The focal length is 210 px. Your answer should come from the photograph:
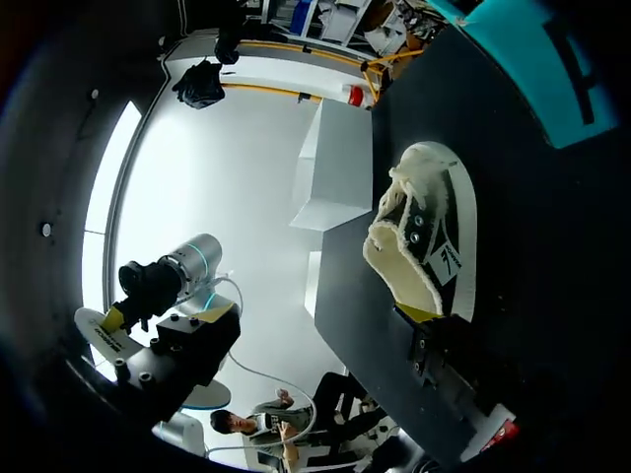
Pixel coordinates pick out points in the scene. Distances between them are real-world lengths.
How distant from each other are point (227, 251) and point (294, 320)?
0.772 m

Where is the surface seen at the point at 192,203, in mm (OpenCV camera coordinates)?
(-1019, -259, 1484)

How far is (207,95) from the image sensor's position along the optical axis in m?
1.022

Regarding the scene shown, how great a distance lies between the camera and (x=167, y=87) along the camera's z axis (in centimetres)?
146.3

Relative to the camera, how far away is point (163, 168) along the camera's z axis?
1429 millimetres

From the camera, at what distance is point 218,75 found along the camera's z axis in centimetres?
97.4

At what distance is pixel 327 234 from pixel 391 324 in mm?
492

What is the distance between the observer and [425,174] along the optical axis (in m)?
0.195

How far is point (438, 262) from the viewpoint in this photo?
0.560ft

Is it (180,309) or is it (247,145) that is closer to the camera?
(180,309)

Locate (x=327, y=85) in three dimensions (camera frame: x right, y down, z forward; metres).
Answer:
(0.124, -1.617, 1.817)

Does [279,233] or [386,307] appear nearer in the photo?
[386,307]

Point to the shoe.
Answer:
(429, 246)

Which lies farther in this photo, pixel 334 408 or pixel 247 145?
pixel 247 145

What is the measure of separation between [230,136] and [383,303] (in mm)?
1826

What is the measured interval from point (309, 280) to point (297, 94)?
54.89 inches

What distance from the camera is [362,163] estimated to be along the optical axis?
1.500 ft

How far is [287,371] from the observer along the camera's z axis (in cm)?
151.6
